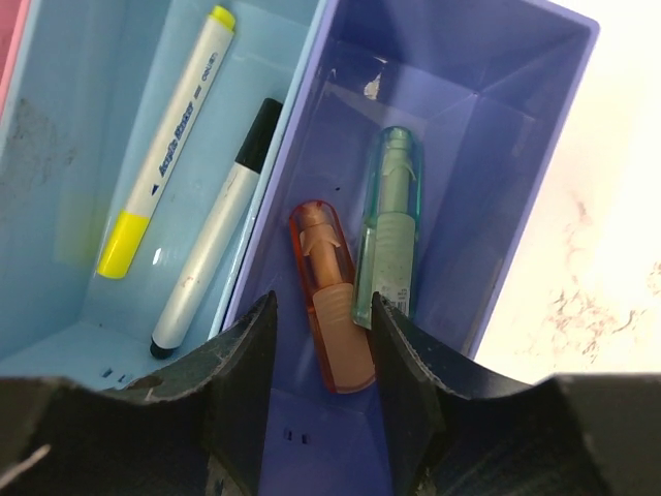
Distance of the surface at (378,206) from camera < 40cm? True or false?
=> True.
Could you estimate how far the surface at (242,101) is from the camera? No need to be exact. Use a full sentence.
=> Along the camera's viewing axis, the surface at (242,101) is 18cm out.
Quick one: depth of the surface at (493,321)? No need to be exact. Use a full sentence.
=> Looking through the camera, the surface at (493,321) is about 19cm away.
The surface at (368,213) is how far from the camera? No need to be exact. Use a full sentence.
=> From the lens, the surface at (368,213) is about 18cm away.
